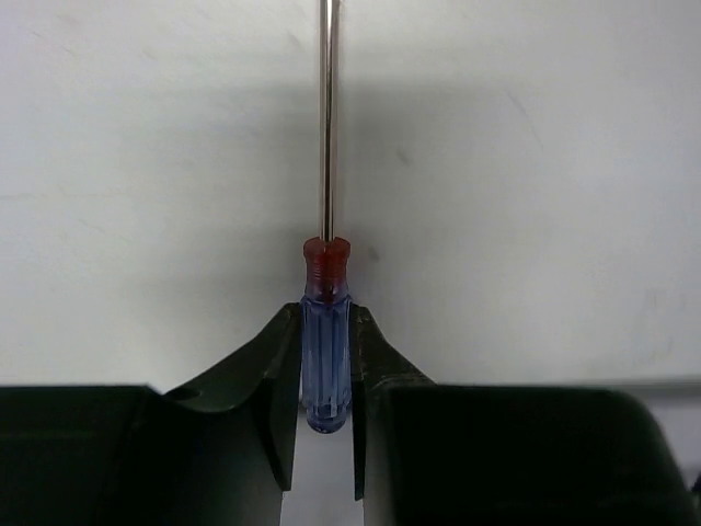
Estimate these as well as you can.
Input: The point at (199,159) vs the point at (222,296): is the first one farther from the camera? Return JSON.
Output: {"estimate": false}
Input: How far is the thin screwdriver at pixel (325,263) from where the picture was taken (metres)? Return JSON.
Output: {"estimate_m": 0.139}
Input: Work out how far the thin screwdriver at pixel (325,263) is from the point at (119,21). Answer in metres. Return JSON.
Output: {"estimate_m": 0.089}
Input: Range to the point at (320,88) (metres)? Return JSON.
Output: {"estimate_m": 0.125}
Input: What depth would a depth sensor at the camera report for the point at (89,84) (metres)? Return JSON.
Output: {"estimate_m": 0.123}
Input: Can you tell how far the point at (490,33) is from the camera (metres)? Return JSON.
Output: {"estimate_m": 0.119}
